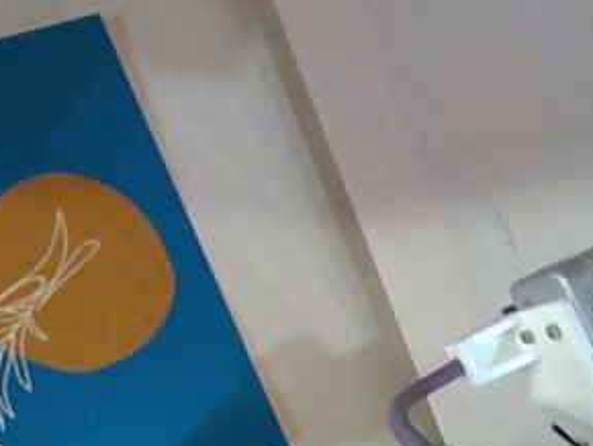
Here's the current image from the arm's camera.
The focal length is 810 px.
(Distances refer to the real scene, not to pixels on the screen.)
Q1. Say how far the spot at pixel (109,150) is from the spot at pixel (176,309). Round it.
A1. 14 centimetres

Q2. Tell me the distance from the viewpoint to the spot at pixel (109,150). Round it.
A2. 71 centimetres

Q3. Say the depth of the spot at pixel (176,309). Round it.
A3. 72 centimetres

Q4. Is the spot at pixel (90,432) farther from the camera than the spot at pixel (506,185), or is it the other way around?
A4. the spot at pixel (90,432)

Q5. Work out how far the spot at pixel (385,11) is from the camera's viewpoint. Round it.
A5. 59 centimetres

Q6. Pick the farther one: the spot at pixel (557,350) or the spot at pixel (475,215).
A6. the spot at pixel (475,215)

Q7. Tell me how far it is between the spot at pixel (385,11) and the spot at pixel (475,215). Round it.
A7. 16 centimetres

